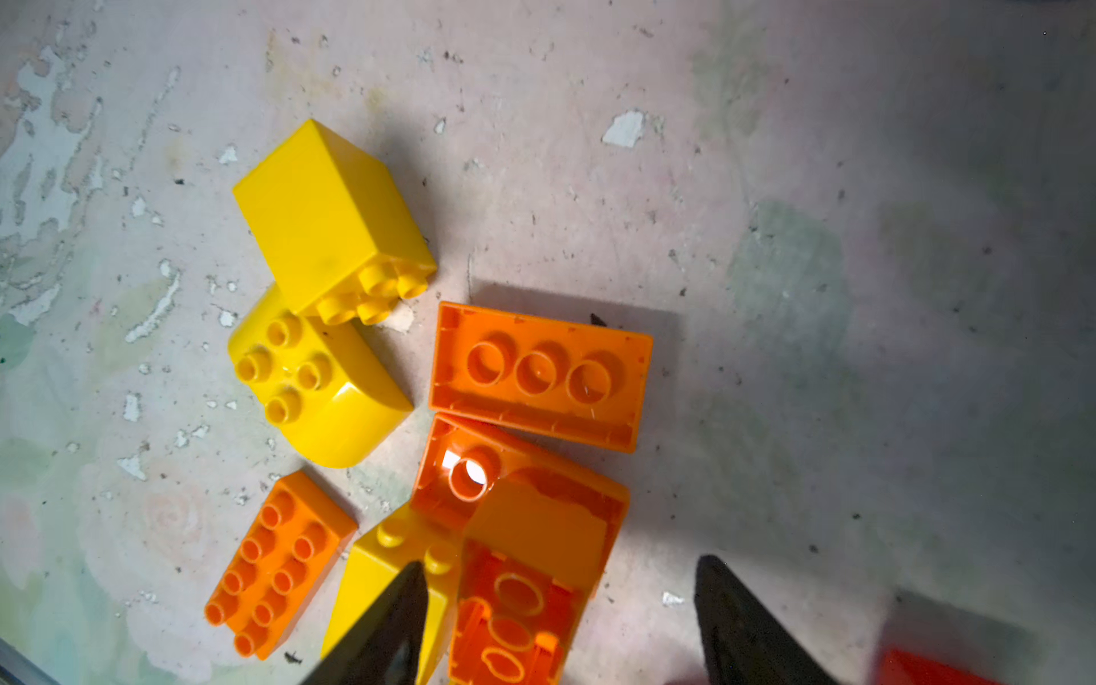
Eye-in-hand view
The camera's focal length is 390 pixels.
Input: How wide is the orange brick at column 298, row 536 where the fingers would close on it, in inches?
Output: Best guess: 1.2 in.
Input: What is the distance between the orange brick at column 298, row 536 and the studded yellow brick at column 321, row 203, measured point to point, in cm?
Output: Just about 10.6 cm.
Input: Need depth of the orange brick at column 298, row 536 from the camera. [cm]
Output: Looks like 13.5 cm.
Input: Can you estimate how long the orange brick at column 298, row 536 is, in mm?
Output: Around 65 mm, longest side.
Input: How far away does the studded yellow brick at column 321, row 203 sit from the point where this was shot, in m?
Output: Looks like 0.103 m.
